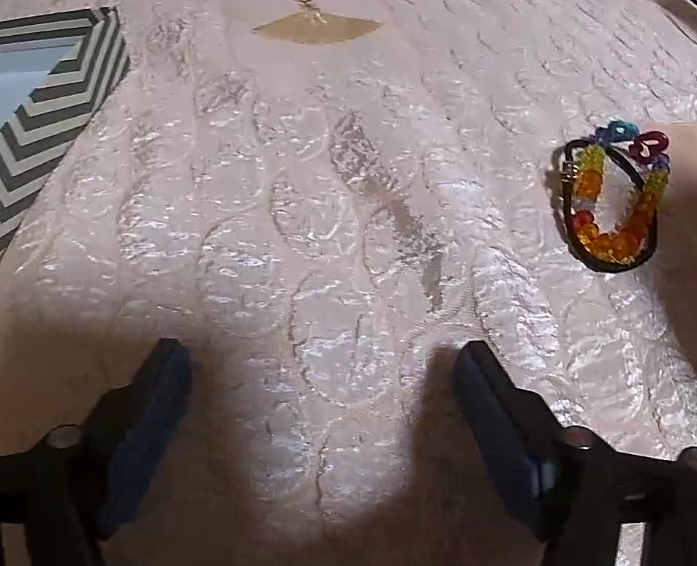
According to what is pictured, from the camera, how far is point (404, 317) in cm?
13.4

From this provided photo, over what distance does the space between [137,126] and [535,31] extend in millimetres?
250

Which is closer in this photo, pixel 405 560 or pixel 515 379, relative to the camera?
pixel 405 560

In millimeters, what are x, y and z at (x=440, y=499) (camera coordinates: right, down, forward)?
(24, 57, 107)

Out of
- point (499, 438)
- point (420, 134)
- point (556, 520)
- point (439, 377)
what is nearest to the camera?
point (556, 520)

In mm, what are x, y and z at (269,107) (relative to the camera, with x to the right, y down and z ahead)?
(-34, -76, 183)

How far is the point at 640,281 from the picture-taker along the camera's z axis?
0.146 meters

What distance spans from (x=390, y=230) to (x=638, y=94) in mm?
203

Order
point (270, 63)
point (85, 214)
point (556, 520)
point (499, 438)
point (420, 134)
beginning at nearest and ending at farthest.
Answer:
point (556, 520) → point (499, 438) → point (85, 214) → point (420, 134) → point (270, 63)

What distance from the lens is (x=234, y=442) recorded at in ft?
0.367

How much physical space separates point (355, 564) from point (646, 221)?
0.533 ft

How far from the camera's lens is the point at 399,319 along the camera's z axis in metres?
0.134

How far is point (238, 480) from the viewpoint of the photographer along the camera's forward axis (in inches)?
4.18

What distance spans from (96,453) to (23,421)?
63 mm

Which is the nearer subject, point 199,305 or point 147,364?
point 147,364

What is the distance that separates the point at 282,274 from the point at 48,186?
109 millimetres

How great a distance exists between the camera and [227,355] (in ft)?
0.408

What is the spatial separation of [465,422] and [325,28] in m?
0.217

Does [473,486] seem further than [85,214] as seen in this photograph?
No

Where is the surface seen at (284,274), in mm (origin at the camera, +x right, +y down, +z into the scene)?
(-20, -3, 140)

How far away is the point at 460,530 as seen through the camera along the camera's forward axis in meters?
0.102

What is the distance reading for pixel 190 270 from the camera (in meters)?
0.138

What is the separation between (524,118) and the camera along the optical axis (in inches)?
7.53
